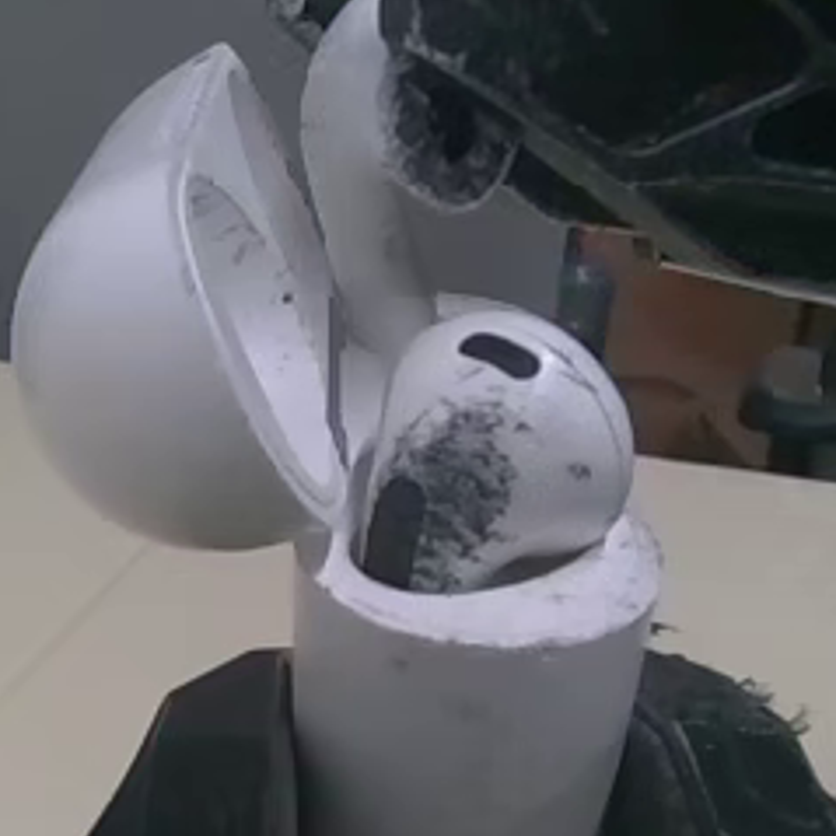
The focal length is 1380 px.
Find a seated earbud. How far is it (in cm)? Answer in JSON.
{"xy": [491, 456], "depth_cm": 7.0}
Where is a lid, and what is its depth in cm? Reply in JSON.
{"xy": [152, 320], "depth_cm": 7.0}
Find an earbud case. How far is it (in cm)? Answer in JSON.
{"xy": [466, 757], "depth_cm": 7.3}
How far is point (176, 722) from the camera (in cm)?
8.0
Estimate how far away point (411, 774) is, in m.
0.074
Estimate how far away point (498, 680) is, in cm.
7.0
